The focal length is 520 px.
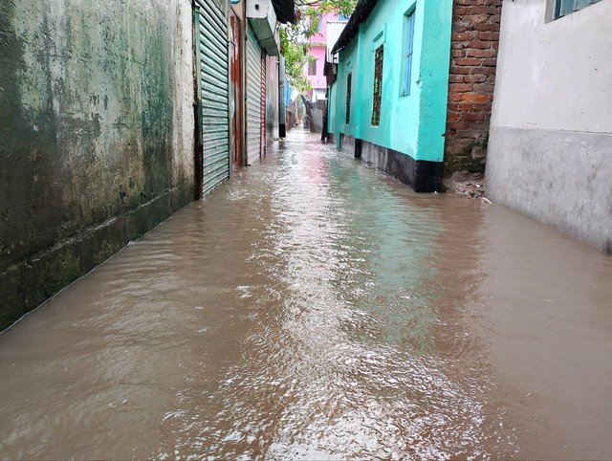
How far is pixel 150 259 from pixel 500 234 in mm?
2856

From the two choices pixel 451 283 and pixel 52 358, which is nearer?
pixel 52 358

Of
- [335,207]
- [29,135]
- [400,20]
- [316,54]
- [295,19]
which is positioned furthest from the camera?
[316,54]

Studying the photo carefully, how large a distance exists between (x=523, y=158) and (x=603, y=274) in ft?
7.74

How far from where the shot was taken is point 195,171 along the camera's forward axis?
5.90m

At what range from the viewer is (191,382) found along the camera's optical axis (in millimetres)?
1891

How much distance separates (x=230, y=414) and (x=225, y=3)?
704cm

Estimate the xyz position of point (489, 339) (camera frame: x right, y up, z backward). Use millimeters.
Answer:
(812, -481, -2324)

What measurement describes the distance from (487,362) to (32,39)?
244 cm

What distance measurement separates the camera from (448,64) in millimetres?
6762

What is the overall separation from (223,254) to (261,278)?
609mm

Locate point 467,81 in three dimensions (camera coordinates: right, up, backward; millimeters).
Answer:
(2089, 1928, -6801)

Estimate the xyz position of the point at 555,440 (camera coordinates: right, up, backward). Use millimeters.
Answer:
(758, -639, -1597)

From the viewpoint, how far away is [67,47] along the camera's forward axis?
273cm

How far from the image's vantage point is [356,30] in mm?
13992

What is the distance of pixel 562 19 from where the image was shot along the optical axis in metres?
4.59

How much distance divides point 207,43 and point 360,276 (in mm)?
4365

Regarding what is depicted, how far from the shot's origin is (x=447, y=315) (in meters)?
2.60

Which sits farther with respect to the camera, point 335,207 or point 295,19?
point 295,19

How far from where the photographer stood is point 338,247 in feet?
12.8

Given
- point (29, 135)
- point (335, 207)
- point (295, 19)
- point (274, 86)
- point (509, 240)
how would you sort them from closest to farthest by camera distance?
1. point (29, 135)
2. point (509, 240)
3. point (335, 207)
4. point (295, 19)
5. point (274, 86)

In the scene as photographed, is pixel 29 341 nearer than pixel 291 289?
Yes

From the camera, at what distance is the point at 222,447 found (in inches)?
60.5
